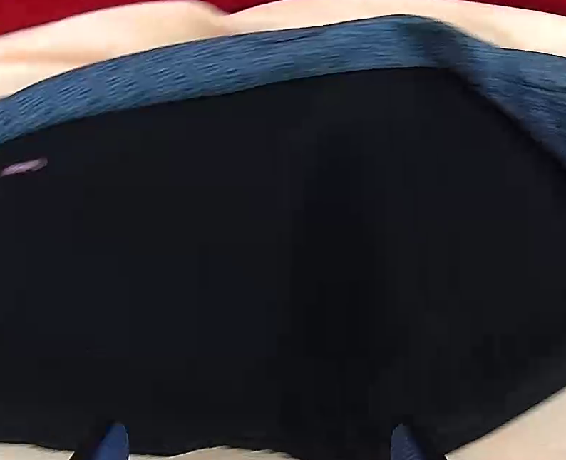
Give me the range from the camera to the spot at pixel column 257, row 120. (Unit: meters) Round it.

0.20 m

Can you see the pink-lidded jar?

no

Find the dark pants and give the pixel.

column 227, row 278

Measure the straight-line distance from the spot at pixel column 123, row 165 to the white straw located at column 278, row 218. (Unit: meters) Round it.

I'd need a view that shows the white straw, and this one doesn't.

